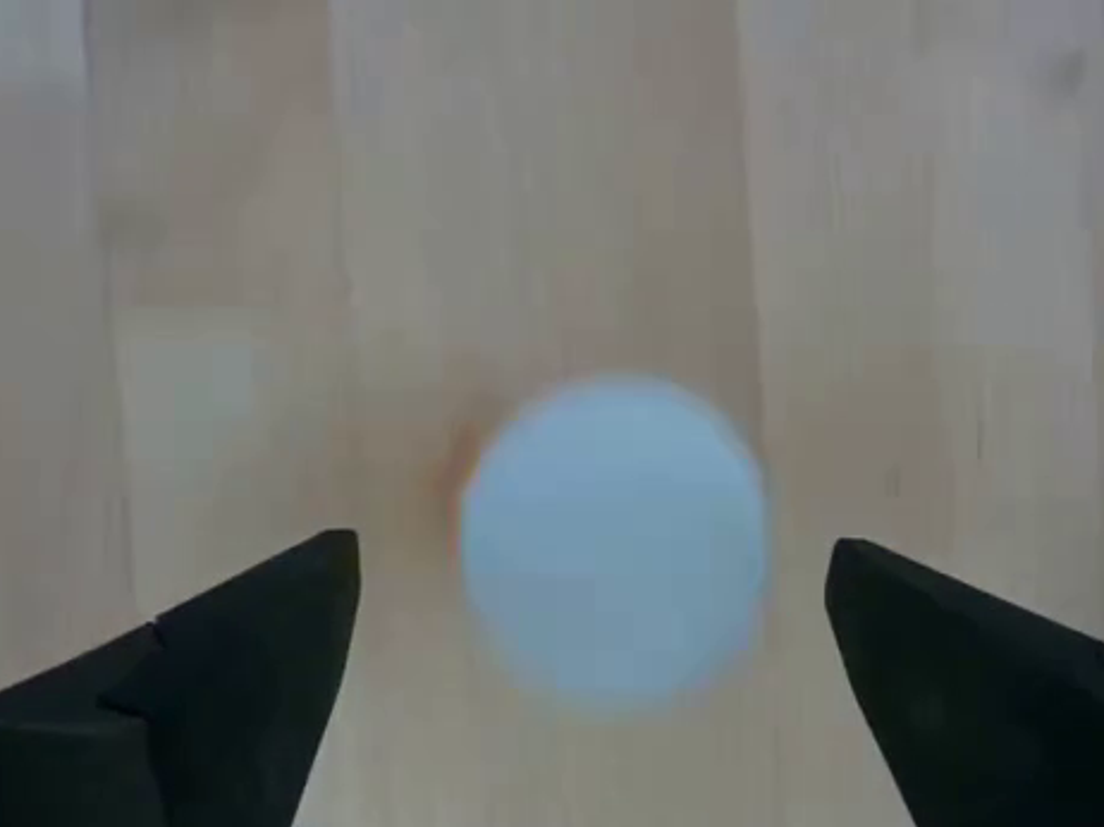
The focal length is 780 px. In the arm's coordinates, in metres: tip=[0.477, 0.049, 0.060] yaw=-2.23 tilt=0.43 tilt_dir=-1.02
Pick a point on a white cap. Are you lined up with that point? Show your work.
White cap: pixel (615, 538)
Spot straight below the gripper: (596, 571)
Gap right in the picture ≈ 0.001 m
Gap up in the picture ≈ 0.005 m
Picture right, in the arm's axes = (cos(yaw), sin(yaw)) = (cos(-2.23), sin(-2.23)) = (-0.612, -0.790)
Picture up, in the arm's axes = (-sin(yaw), cos(yaw)) = (0.790, -0.612)
Move = gap right * picture right + gap up * picture up = 0.001 * (-0.612, -0.790) + 0.005 * (0.790, -0.612) = (0.003, -0.004) m
Target = tip + move = (0.477, 0.049) + (0.003, -0.004) = (0.480, 0.045) m
Distance to move = sqrt(0.003^2 + (-0.004)^2) = 0.005 m
Lined up (within 0.02 m)? 0.005 < 0.02, so yes
